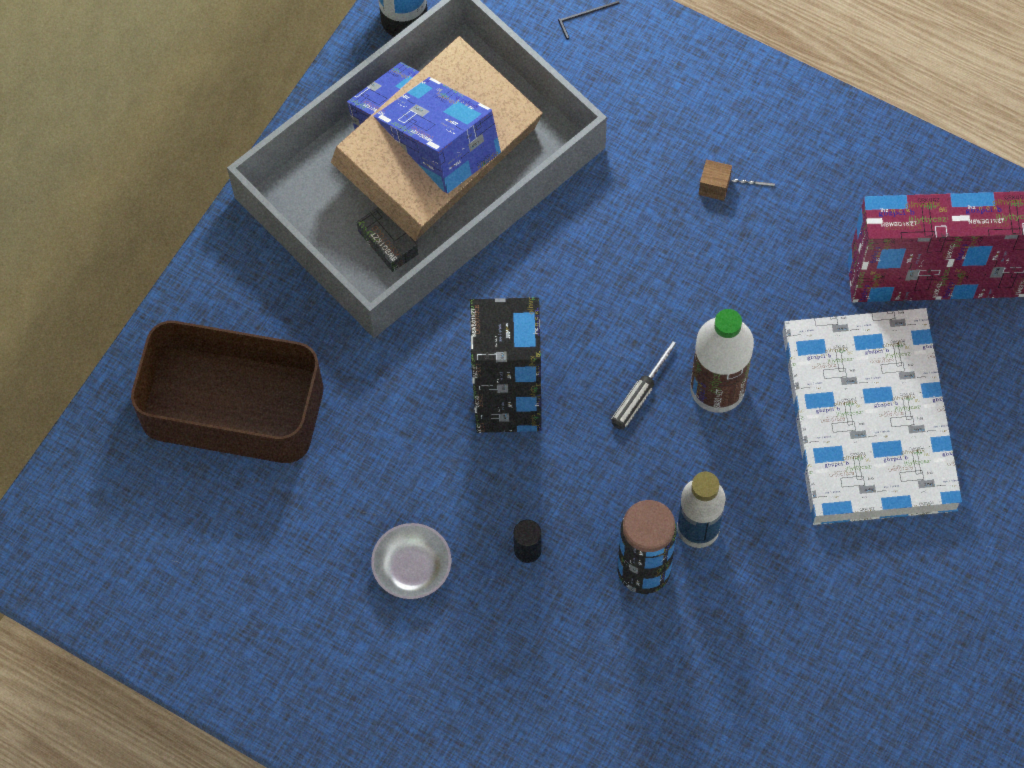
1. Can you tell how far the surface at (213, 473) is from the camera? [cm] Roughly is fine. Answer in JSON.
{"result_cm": 273}
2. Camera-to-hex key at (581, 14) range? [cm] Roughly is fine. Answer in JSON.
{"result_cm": 297}
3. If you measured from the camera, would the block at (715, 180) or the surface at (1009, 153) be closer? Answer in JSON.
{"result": "block at (715, 180)"}
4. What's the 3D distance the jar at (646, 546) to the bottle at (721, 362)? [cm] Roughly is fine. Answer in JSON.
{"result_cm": 24}
